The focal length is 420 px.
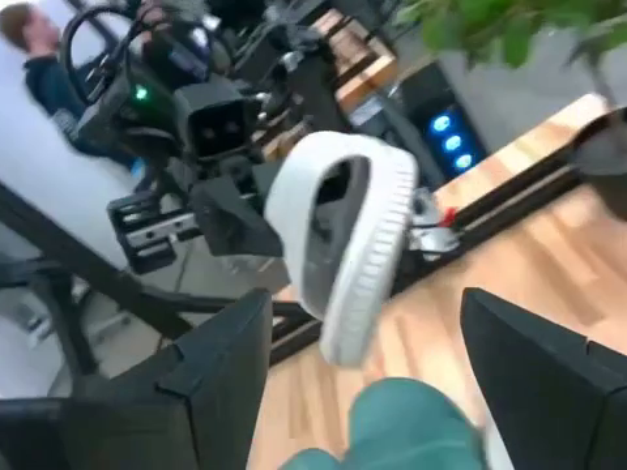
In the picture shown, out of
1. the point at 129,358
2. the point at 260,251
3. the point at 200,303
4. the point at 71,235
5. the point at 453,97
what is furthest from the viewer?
the point at 129,358

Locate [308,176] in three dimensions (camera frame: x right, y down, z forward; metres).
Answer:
(-0.002, -0.033, 0.243)

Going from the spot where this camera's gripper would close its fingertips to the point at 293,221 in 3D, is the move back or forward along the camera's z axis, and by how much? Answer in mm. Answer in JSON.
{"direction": "forward", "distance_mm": 140}

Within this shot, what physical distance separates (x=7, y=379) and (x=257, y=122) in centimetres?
427.0

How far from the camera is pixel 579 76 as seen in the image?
85.88 inches

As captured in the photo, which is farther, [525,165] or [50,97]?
[50,97]

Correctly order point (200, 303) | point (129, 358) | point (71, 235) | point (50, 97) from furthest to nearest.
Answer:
point (129, 358) → point (50, 97) → point (200, 303) → point (71, 235)

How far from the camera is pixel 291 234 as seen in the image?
0.25m

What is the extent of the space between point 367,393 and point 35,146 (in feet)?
12.75

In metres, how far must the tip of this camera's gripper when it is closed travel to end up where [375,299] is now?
0.09

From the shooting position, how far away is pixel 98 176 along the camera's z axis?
3.58 meters

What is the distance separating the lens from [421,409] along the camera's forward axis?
300 millimetres

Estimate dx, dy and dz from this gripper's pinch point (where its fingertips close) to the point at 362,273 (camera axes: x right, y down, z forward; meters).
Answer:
(0.006, -0.001, 0.082)

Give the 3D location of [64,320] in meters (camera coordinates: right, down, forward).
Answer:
(-0.419, 0.144, 0.736)

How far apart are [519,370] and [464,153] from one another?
6.751 ft

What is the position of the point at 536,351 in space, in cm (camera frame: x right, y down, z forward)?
(4.0, 2.1, 7.4)

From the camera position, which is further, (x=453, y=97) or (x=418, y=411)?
(x=453, y=97)

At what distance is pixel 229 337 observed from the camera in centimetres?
7.5

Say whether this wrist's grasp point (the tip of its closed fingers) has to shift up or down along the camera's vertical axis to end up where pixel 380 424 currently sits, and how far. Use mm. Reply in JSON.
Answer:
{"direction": "down", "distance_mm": 123}

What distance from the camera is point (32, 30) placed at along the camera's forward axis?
2347mm

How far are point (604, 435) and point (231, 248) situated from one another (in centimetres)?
27.2

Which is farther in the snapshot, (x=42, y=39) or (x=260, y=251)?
(x=42, y=39)

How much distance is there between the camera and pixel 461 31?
0.35m

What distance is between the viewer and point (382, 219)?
19.3 centimetres

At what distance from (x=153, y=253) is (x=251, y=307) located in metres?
0.24

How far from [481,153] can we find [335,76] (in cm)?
161.0

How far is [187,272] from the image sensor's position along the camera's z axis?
364.7 cm
